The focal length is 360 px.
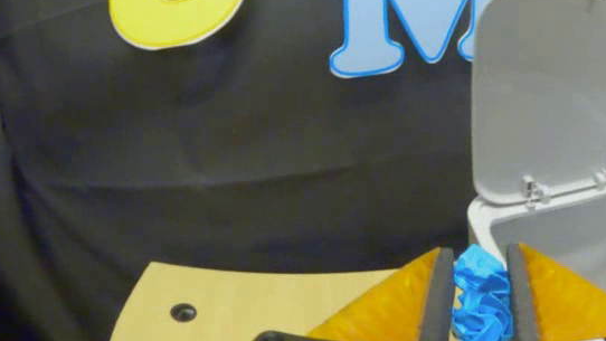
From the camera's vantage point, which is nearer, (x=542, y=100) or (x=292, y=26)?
(x=542, y=100)

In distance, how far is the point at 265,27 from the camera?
543 millimetres

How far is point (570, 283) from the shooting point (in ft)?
0.293

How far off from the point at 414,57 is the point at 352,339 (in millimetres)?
541

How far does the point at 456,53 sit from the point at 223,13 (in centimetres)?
39.9

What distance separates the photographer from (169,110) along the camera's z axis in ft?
2.042

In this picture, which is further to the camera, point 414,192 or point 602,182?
point 414,192

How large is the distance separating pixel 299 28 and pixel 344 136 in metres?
0.217

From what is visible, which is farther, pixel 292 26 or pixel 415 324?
pixel 292 26

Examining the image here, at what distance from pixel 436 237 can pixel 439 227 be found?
0.091 ft

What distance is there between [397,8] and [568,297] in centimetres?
53.2

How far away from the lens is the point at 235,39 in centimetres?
55.6

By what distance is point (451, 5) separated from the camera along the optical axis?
467 millimetres

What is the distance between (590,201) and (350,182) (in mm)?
435

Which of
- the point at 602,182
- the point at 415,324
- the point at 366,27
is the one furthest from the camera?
the point at 366,27

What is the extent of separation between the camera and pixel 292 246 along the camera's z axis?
0.716m

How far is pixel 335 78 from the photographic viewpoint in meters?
0.566

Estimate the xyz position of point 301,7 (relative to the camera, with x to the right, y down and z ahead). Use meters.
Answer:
(-0.021, -0.285, 0.522)

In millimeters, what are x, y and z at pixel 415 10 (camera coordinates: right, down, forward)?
(162, -282, 485)

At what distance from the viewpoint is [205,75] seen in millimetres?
588

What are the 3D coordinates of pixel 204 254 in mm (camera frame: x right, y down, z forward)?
(-234, 211, 761)

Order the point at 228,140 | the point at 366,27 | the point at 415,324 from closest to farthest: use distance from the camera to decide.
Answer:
the point at 415,324, the point at 366,27, the point at 228,140

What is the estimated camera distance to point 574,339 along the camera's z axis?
6.4 cm
